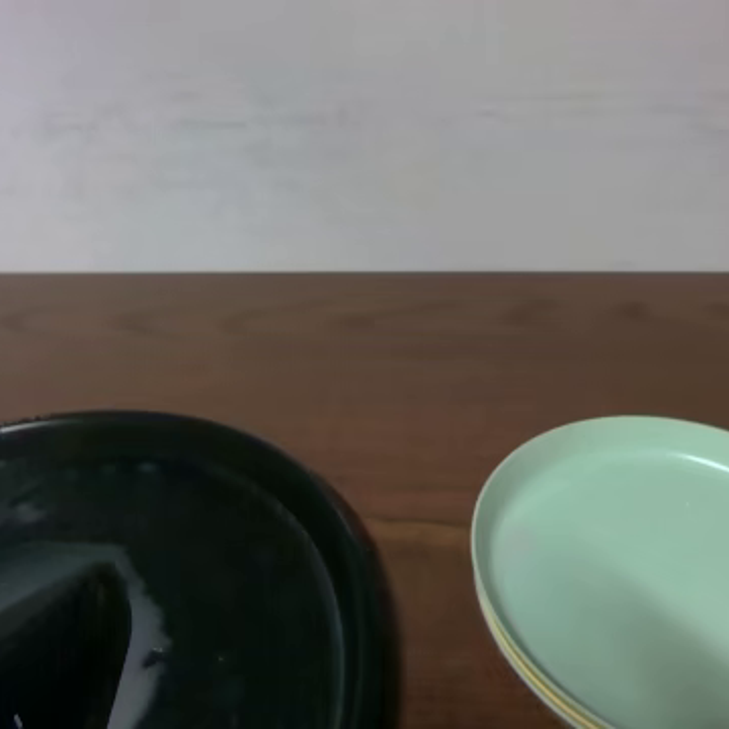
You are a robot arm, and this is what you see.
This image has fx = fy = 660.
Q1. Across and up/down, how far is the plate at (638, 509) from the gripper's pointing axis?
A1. Go 4.0 in to the right and 5.3 in down.

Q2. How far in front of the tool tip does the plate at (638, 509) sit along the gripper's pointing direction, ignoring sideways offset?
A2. 7.9 in ahead.

